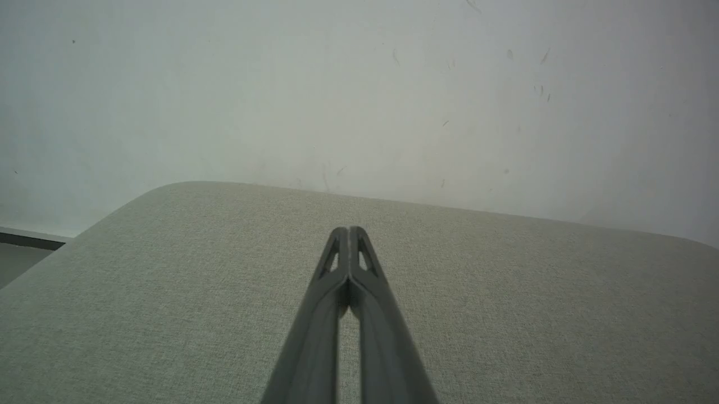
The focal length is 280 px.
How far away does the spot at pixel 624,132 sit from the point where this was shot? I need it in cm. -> About 52.4 centimeters.
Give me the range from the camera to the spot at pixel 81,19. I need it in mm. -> About 498 millimeters.
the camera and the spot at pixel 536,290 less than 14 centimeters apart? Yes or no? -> No.
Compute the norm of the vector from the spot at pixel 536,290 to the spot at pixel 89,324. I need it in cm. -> About 42.5 centimeters.
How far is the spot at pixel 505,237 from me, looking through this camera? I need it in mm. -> About 382 millimeters.
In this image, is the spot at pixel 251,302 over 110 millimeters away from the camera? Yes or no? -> Yes.
